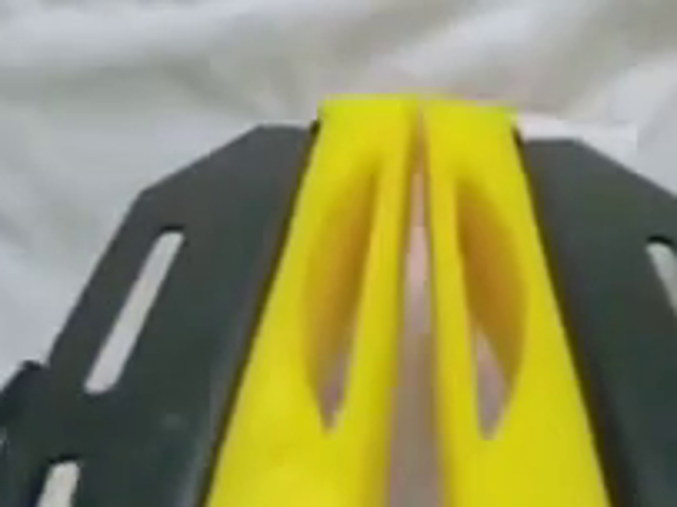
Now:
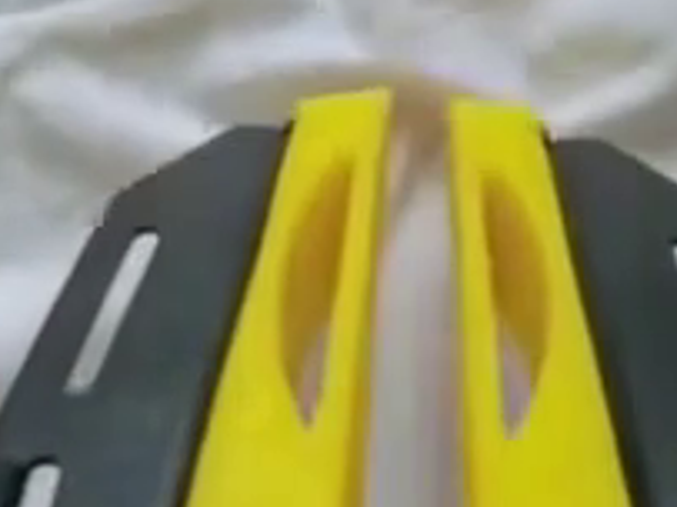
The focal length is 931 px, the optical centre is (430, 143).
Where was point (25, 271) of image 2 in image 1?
hidden
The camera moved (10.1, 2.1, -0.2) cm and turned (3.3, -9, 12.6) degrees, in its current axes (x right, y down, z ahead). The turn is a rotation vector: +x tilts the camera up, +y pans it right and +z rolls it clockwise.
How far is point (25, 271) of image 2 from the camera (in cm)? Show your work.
Same point in image 1: hidden, so can't triangulate
Estimated depth ≈ 19.7 cm
